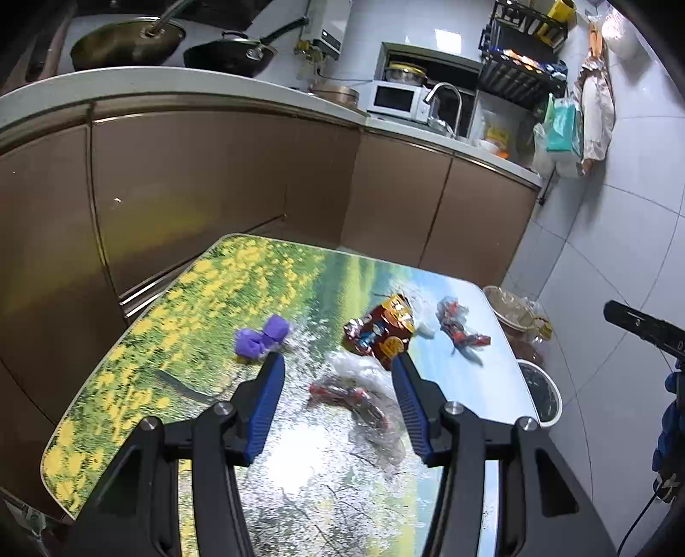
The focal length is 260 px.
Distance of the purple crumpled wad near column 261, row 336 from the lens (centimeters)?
29.1 cm.
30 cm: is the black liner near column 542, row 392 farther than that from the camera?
Yes.
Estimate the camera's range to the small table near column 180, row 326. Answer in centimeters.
30.9 cm.
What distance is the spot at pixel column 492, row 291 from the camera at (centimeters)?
99.4 cm.
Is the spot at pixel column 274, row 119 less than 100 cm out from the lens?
Yes.
